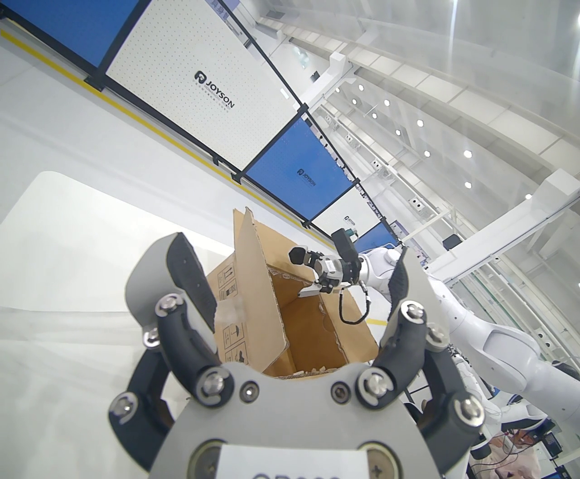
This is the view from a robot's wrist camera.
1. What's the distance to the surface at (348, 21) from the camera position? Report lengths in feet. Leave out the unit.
18.1
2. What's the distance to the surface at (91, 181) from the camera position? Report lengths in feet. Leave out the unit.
3.8
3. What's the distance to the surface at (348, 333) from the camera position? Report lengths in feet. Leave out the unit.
1.9
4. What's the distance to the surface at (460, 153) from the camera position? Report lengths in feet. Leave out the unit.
17.6
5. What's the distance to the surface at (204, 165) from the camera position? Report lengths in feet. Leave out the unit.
7.5
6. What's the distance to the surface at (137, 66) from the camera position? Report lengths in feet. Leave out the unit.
5.6
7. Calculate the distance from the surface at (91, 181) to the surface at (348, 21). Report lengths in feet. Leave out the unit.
24.7
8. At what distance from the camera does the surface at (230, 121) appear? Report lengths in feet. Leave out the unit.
7.3
